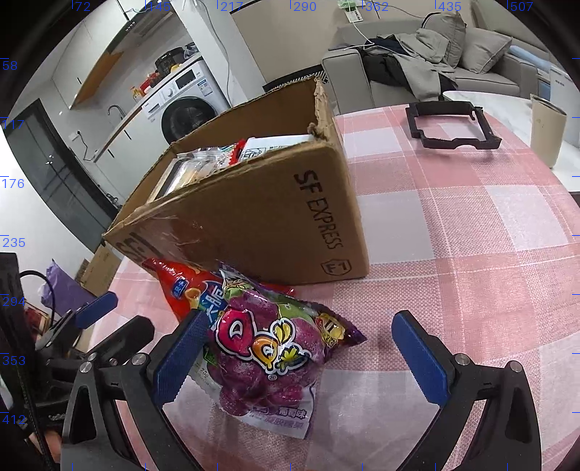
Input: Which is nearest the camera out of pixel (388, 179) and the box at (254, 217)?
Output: The box at (254, 217).
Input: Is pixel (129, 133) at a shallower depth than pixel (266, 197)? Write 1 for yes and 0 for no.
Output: 0
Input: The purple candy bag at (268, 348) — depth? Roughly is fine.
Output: About 95 millimetres.
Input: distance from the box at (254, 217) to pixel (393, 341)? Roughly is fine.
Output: About 101 millimetres.
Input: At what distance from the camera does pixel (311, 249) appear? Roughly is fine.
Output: About 118 millimetres.
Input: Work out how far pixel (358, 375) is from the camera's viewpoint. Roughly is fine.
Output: About 107 millimetres.
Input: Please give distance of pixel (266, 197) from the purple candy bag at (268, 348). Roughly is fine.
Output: About 67 millimetres.
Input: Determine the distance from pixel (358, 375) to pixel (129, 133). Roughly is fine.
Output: About 2174 millimetres.
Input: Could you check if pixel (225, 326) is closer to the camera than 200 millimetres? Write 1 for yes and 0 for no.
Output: 1
